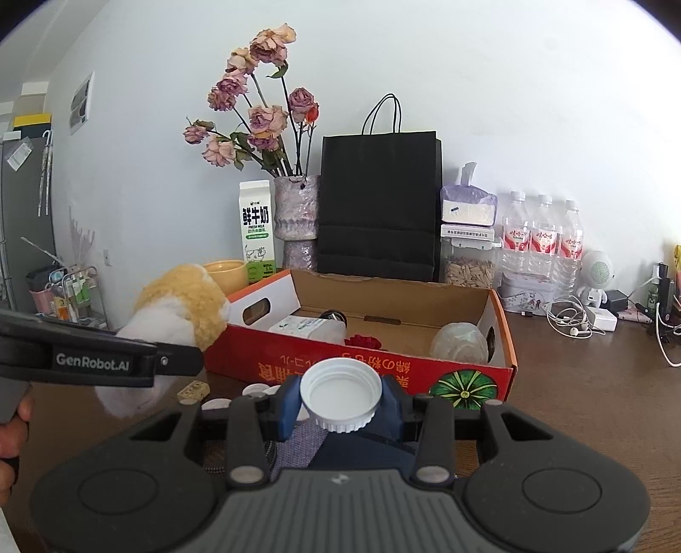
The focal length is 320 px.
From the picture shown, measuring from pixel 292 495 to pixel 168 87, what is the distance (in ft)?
4.496

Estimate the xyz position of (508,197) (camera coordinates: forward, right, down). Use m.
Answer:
(0.575, 0.353, -0.233)

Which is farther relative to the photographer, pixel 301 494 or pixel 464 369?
pixel 464 369

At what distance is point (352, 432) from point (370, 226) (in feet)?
1.638

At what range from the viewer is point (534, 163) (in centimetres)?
53.7

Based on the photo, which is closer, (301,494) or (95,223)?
(301,494)

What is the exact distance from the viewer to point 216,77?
78.0cm

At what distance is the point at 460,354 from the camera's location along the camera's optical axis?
30.2cm

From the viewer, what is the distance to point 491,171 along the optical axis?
23.01 inches

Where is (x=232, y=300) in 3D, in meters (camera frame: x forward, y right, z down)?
(0.390, -0.140, -0.010)

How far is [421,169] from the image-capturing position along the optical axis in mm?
546

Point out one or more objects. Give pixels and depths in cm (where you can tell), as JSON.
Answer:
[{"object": "block", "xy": [194, 390], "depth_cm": 29.6}, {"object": "pale wrapped ball", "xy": [460, 343], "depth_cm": 30.5}, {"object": "white plastic cap", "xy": [341, 394], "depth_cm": 12.4}, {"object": "red flower", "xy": [362, 341]}, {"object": "white bottle", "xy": [311, 328], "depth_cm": 36.5}, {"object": "plush toy", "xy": [183, 311], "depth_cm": 18.1}]

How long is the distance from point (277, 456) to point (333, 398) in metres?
0.129

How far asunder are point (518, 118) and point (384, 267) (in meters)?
0.459

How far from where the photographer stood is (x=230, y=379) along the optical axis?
0.340m

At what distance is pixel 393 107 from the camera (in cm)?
61.4

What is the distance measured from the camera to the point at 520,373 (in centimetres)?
34.4

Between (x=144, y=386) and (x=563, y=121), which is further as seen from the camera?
(x=563, y=121)
